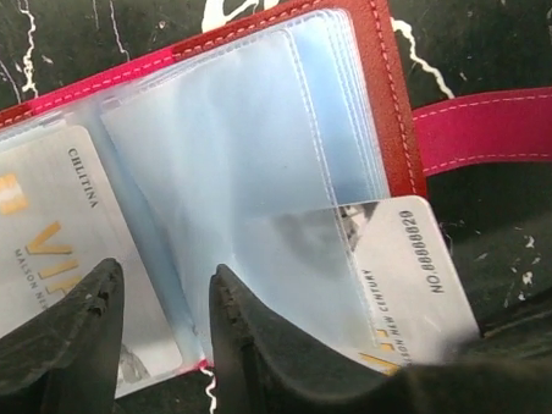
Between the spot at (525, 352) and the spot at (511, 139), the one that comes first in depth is the spot at (525, 352).
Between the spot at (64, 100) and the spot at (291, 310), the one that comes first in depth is the spot at (64, 100).
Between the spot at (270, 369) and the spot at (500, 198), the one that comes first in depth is the spot at (270, 369).
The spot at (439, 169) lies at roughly 172 millimeters from the camera.
